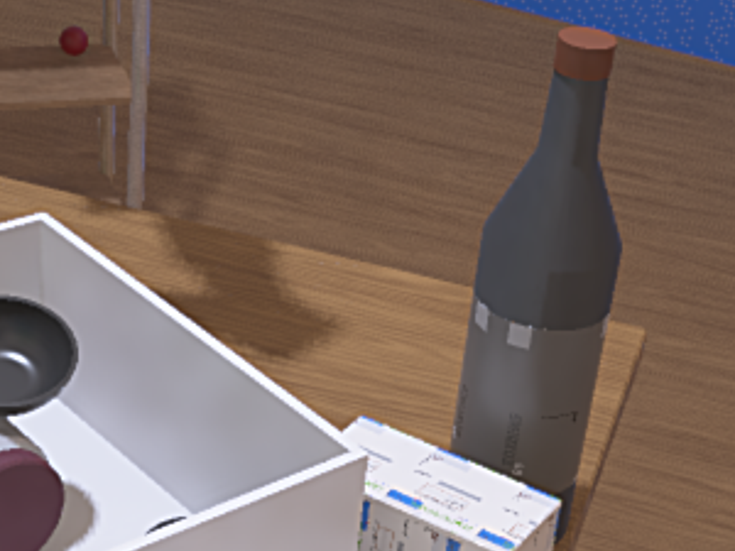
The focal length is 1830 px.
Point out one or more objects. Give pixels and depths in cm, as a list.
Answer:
- bottle (545, 292): 96.6 cm

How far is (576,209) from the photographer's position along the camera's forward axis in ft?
3.142

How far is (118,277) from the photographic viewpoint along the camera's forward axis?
1.040m

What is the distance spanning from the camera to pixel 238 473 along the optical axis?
99.6cm

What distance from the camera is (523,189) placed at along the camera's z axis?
3.173ft

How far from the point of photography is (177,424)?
3.387ft

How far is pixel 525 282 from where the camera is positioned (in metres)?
0.967

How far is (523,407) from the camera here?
1001mm
